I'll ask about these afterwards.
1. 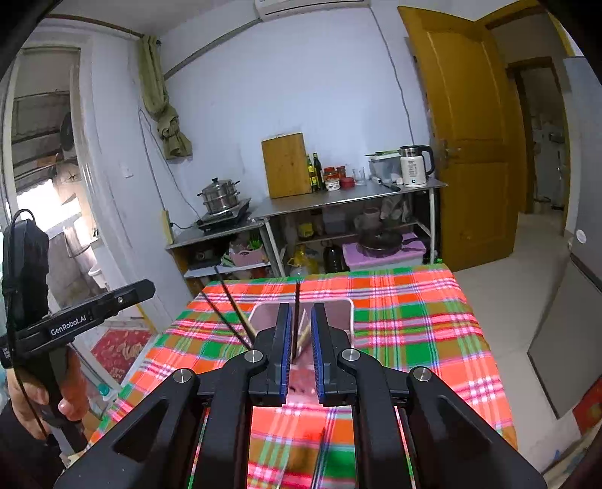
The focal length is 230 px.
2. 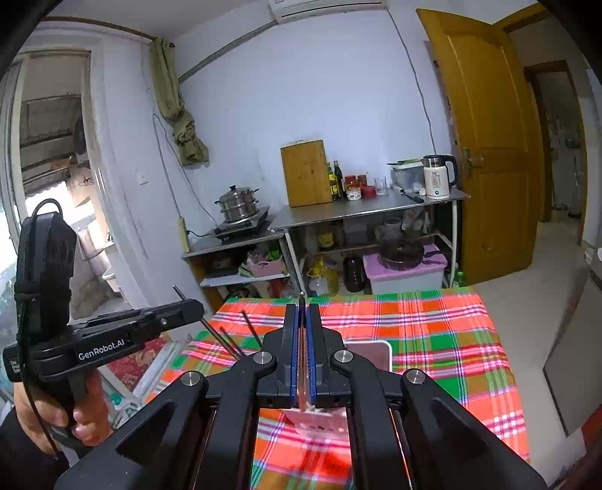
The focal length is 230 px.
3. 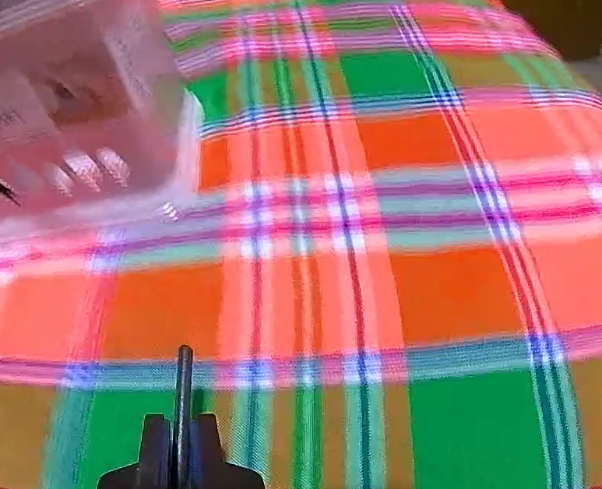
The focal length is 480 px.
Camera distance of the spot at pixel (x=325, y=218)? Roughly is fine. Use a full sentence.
The distance between the lens and the spot at pixel (x=325, y=218) is 19 cm.

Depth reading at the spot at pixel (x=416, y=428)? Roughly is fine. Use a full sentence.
The spot at pixel (x=416, y=428) lies at roughly 14 cm from the camera.

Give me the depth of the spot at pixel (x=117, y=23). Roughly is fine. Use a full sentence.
In camera coordinates, the spot at pixel (x=117, y=23) has a depth of 14 cm.

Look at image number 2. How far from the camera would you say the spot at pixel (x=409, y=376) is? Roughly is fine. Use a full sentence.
The spot at pixel (x=409, y=376) has a depth from the camera of 6 cm.

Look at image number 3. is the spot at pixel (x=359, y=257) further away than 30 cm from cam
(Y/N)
N.

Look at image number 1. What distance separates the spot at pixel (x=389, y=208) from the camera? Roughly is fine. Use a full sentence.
The spot at pixel (x=389, y=208) lies at roughly 154 cm from the camera.

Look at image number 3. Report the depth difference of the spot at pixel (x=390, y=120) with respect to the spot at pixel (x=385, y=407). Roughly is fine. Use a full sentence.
Seen from the camera, the spot at pixel (x=390, y=120) lies further off than the spot at pixel (x=385, y=407) by about 8 cm.

